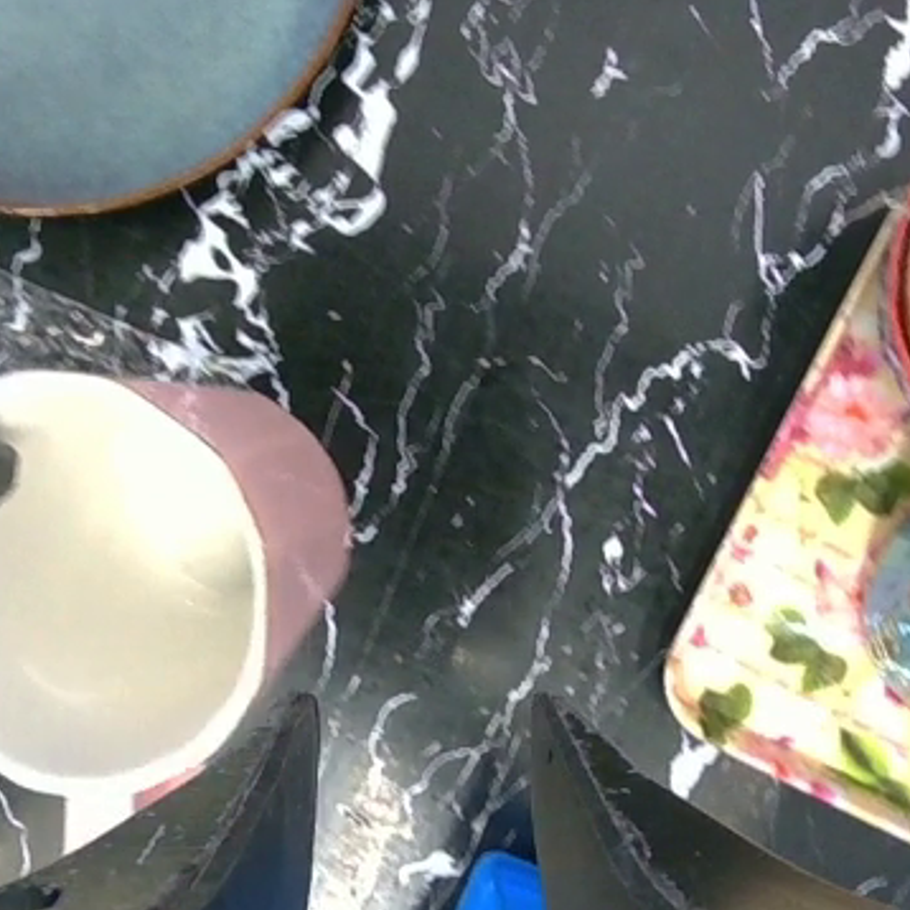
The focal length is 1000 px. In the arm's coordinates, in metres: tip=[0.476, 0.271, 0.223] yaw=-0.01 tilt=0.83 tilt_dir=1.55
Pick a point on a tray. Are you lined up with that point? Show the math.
Tray: at (776, 685)
Where the gripper would land if lowered straight down: (428, 627)
Gap right in the image ≈ 0.125 m
Gap up in the image ≈ -0.022 m
Image right, in the arm's axes = (cos(yaw), sin(yaw)) = (cos(-0.01), sin(-0.01)) = (1.000, -0.010)
Image up, in the arm's axes = (-sin(yaw), cos(yaw)) = (0.010, 1.000)
Move = gap right · image right + gap up · image up = 0.125 · (1.000, -0.010) + (-0.022) · (0.010, 1.000) = (0.125, -0.023) m
Goal = tip + move = (0.476, 0.271) + (0.125, -0.023) = (0.601, 0.248) m
Length of the move = √(0.125² + (-0.023)²) = 0.127 m
Lined up (within 0.02 m)? 0.127 ≥ 0.02, so no
